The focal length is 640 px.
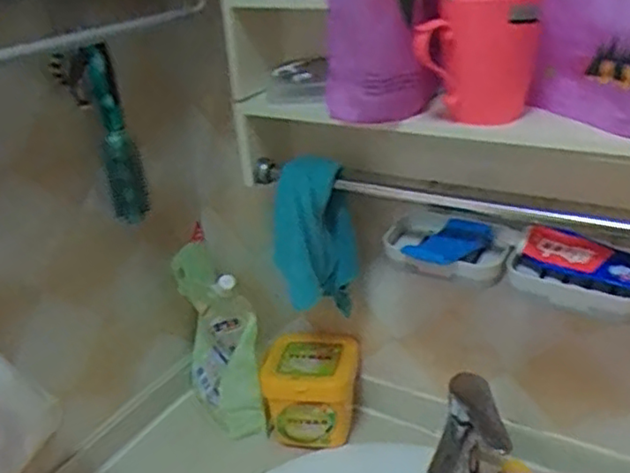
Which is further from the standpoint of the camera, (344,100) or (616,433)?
(616,433)

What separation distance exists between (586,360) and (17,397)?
0.61 metres

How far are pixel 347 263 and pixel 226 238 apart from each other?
306 millimetres

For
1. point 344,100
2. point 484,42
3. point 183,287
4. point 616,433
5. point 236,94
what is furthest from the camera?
point 183,287

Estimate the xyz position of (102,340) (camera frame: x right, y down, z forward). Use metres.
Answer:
(-0.278, 0.136, 0.844)

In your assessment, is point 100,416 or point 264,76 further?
point 100,416

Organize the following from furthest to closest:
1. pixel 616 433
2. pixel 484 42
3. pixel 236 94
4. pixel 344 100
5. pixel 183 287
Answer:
pixel 183 287
pixel 616 433
pixel 236 94
pixel 344 100
pixel 484 42

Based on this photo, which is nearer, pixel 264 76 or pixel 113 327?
pixel 264 76

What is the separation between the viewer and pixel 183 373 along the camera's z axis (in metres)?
0.95

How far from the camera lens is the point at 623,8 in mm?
512

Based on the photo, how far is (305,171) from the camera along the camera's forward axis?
0.68m

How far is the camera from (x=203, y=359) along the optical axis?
93.8 centimetres

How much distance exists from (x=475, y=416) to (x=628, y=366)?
0.19 metres

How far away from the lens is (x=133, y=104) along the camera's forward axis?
2.410 feet

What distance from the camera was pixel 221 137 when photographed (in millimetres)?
891

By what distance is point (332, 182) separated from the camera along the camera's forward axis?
2.233ft

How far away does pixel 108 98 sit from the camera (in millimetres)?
682

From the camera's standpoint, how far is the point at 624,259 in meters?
0.61

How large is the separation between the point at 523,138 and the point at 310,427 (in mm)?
471

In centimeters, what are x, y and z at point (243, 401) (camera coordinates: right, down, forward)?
(-9.3, 21.6, 84.2)

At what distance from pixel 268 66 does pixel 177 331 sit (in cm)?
42.9

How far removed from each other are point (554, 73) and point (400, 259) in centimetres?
23.0

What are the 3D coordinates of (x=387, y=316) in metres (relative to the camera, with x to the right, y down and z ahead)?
(0.096, 0.105, 0.848)
